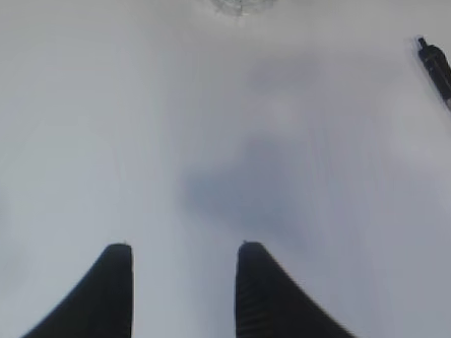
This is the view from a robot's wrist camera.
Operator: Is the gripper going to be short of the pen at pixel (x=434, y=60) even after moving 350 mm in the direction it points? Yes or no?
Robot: No.
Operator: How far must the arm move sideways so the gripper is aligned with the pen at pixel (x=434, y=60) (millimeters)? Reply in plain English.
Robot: 184 mm to the right or so.
